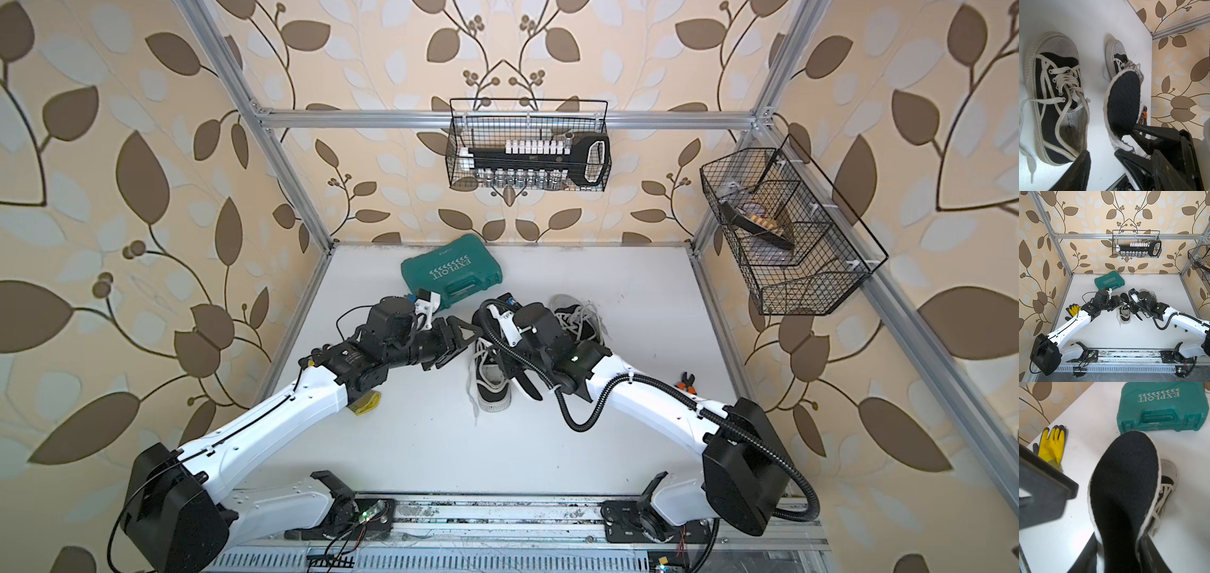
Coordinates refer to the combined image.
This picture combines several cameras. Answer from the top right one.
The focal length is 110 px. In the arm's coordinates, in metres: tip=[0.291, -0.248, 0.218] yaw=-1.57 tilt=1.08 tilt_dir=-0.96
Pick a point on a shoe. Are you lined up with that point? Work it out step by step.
Shoe: at (1056, 99)
Where the gripper would land if it went straight down: (1047, 131)
Error right in the image ≈ 0.005 m
Error up in the image ≈ 0.050 m
Image right, in the arm's axes = (cos(yaw), sin(yaw)) = (cos(-1.57), sin(-1.57)) = (0.001, -1.000)
Image up, in the arm's axes = (-sin(yaw), cos(yaw)) = (1.000, 0.001)
Move = error right × image right + error up × image up = 0.005 × (0.001, -1.000) + 0.050 × (1.000, 0.001) = (0.050, -0.005) m
Goal = tip + move = (0.291, -0.248) + (0.050, -0.005) = (0.341, -0.253) m
Distance to move = √(0.050² + (-0.005)²) = 0.050 m
Lined up (within 0.02 m)? 0.050 ≥ 0.02, so no
